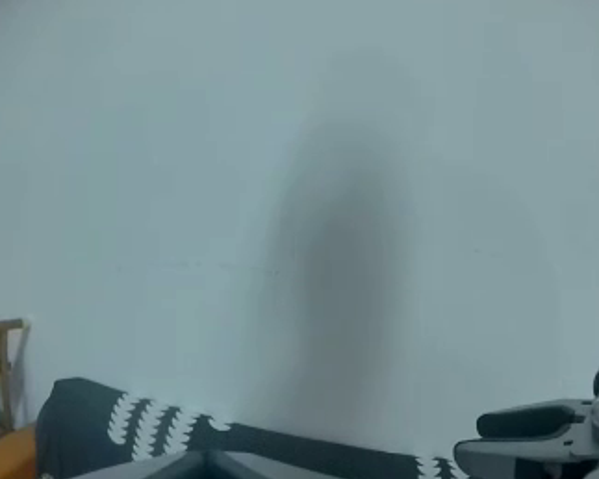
Input: For the log: distance between the spot at pixel (10,472) and the spot at pixel (188,65)? In centimeters, please. Leave out the unit.
Output: 90.5
Input: the spot at pixel (293,138) further than 30cm from cam
Output: yes
Input: Distance of the spot at pixel (297,251) from the lens? In centimeters, please. Leave out the unit.
Output: 48.7
Input: How far away from the viewer does the spot at pixel (188,65) sit? In centimeters, please. Leave out the unit.
Output: 53.2
Input: Along the viewing direction, how far away is the spot at pixel (10,472)? In centimeters, please. Leave out the unit.
Output: 21.6
Input: depth of the spot at pixel (210,351)
In centimeters, please. Leave out the unit.
Output: 46.6
